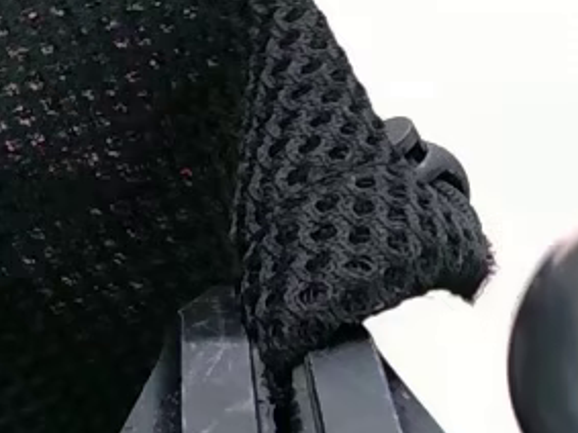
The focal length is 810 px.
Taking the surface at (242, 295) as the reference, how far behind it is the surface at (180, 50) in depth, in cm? 2.2
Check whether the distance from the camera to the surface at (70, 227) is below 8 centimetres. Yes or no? no
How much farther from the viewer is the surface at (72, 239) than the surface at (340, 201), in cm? 2.1
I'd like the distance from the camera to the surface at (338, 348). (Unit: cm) 7.2
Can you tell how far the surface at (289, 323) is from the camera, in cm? 7.1
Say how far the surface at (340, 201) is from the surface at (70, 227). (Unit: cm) 3.8
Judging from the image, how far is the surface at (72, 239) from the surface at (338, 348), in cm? 4.2
